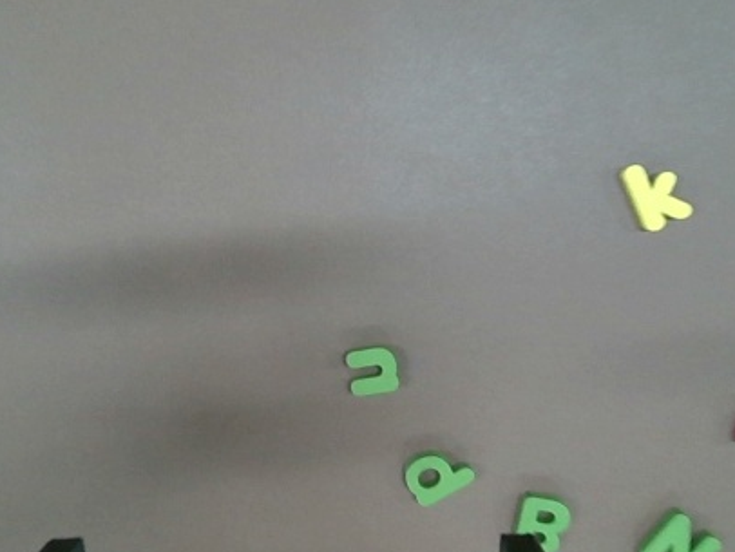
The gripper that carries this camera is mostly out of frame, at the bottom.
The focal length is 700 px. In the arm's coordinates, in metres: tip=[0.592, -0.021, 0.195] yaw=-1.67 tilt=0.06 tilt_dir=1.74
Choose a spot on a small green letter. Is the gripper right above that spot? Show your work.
Small green letter: pixel (544, 516)
Where the gripper would land: (338, 359)
Offset right in the picture ~ 0.106 m
Offset up in the picture ~ -0.086 m
Picture right, in the arm's axes = (cos(yaw), sin(yaw)) = (cos(-1.67), sin(-1.67)) = (-0.099, -0.995)
Picture up, in the arm's axes = (-sin(yaw), cos(yaw)) = (0.995, -0.099)
Move = offset right * picture right + offset up * picture up = 0.106 * (-0.099, -0.995) + (-0.086) * (0.995, -0.099) = (-0.096, -0.097) m
Target = tip + move = (0.592, -0.021) + (-0.096, -0.097) = (0.496, -0.118) m
Length of the move = sqrt((-0.096)**2 + (-0.097)**2) = 0.136 m
Lined up (within 0.02 m)? 0.136 >= 0.02, so no
